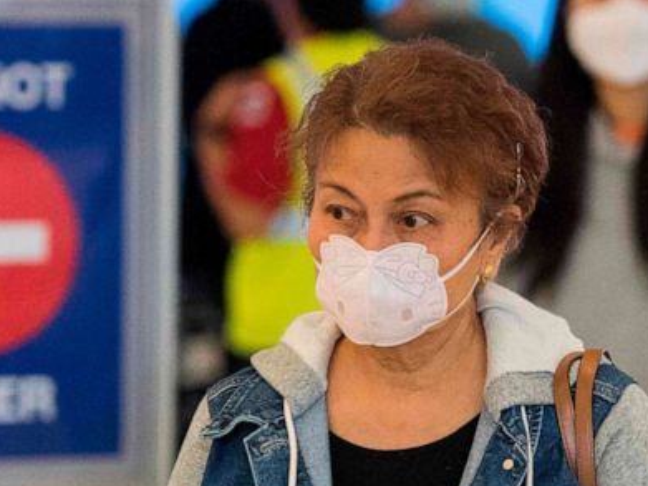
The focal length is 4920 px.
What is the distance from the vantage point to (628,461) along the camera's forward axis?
421 cm

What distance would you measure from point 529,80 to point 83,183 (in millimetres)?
3439

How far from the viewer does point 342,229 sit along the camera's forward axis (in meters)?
4.19

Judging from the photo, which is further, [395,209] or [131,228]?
[131,228]

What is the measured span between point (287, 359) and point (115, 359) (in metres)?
1.96

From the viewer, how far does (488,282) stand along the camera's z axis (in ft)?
14.6

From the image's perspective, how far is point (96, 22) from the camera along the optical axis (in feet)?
20.3

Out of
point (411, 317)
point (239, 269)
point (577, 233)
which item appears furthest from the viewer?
point (239, 269)

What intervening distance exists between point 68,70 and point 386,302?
2.14m

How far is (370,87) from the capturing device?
417 cm

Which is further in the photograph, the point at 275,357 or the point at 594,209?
the point at 594,209

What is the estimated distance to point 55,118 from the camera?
6160 mm

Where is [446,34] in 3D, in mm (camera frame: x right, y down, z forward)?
(282, -479, 11292)

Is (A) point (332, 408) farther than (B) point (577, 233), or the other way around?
(B) point (577, 233)

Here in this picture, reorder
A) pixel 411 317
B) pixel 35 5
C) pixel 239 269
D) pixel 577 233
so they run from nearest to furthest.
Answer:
pixel 411 317
pixel 35 5
pixel 577 233
pixel 239 269

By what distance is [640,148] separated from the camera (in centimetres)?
846

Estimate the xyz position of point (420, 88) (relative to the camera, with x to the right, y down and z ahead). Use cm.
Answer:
(8, -13, 415)

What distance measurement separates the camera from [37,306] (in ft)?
20.2

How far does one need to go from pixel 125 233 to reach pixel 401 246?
84.6 inches

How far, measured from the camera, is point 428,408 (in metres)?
4.31

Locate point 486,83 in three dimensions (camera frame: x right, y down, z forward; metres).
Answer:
(0.14, -0.14, 4.23)

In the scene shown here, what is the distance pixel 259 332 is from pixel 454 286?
648cm

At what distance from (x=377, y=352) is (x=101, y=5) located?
6.34 feet
